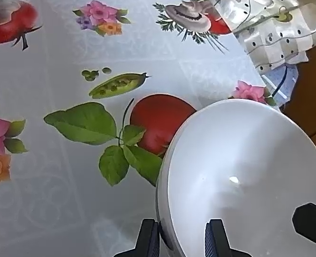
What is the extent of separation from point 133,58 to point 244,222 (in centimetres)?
17.0

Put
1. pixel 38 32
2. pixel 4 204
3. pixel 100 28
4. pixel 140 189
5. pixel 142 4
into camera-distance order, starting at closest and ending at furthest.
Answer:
1. pixel 4 204
2. pixel 140 189
3. pixel 38 32
4. pixel 100 28
5. pixel 142 4

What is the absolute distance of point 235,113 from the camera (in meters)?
0.16

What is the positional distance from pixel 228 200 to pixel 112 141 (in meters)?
0.09

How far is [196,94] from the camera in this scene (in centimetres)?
26.7

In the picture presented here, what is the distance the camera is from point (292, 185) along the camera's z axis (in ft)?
0.55

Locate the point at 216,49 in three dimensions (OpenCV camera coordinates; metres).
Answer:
(0.064, -0.089, 0.315)

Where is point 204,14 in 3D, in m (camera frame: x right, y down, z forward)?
(0.056, -0.143, 0.343)

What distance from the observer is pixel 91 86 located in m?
0.23

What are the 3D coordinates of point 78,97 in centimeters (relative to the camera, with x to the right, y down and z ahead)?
(-6.1, -2.4, 21.8)

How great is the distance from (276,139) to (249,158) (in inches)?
0.81

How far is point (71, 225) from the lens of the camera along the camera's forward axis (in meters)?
0.17

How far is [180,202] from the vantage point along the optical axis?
14.6 centimetres

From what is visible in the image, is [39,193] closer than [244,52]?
Yes

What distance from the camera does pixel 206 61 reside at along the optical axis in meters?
0.30

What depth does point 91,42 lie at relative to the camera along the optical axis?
0.25 metres

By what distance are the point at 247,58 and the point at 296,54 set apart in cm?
26.0

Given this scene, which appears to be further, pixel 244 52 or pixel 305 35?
pixel 305 35

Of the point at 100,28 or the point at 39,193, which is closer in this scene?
the point at 39,193

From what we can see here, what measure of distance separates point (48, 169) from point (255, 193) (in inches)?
5.25

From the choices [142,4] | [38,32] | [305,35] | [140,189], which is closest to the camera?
[140,189]

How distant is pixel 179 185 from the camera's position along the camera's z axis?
146mm

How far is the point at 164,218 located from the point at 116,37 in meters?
0.20
